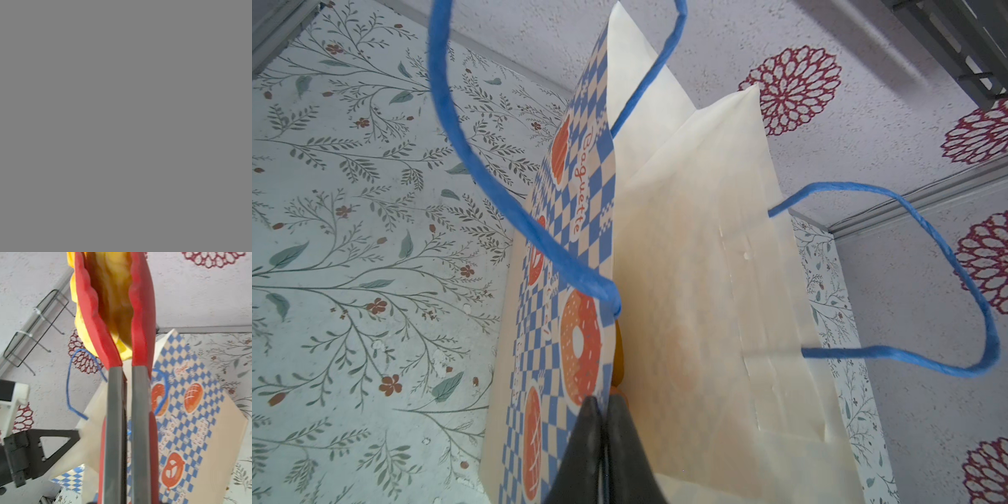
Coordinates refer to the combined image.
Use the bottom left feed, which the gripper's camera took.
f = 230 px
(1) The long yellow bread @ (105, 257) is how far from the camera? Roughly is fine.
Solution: 5in
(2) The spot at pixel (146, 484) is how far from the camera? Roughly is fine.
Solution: 3in
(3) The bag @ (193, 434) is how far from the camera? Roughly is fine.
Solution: 15in
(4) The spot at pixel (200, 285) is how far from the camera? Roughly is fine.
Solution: 26in
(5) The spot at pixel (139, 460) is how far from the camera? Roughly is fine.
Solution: 3in
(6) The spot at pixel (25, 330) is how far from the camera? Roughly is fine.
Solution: 26in
